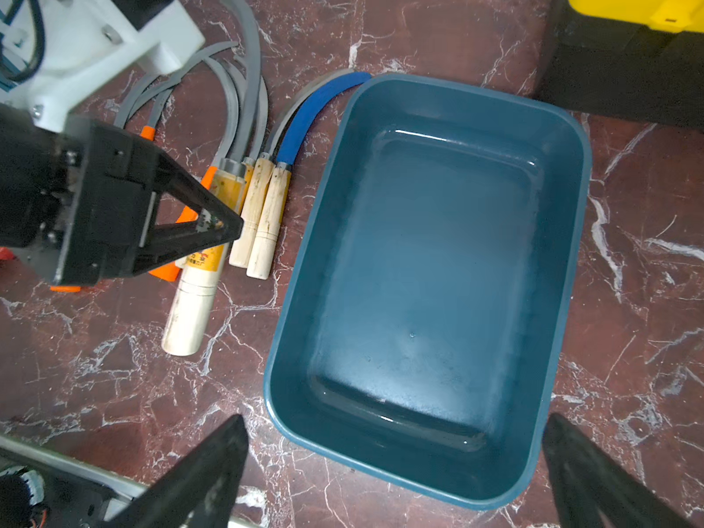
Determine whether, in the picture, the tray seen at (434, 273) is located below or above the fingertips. above
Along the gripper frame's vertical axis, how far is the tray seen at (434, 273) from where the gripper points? 7.9 centimetres down
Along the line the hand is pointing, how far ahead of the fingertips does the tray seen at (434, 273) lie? 23.9 centimetres
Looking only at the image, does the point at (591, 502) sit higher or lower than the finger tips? lower
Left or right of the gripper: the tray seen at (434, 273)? right
